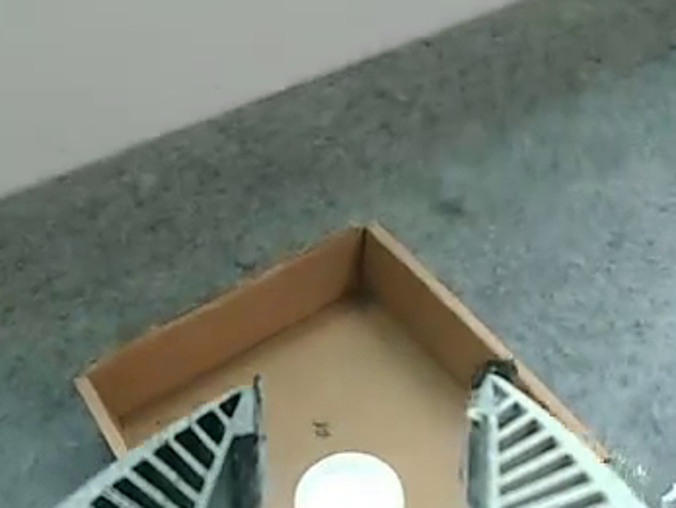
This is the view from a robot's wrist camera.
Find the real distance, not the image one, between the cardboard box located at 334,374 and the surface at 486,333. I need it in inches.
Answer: 3.0 in
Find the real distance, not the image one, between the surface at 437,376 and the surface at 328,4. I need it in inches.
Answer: 9.7 in
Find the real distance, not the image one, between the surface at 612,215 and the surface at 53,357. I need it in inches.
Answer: 11.6 in
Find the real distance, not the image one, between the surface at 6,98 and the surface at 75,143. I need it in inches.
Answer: 1.9 in
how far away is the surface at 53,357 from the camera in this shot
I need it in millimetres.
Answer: 421 mm
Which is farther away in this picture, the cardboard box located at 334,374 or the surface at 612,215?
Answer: the surface at 612,215
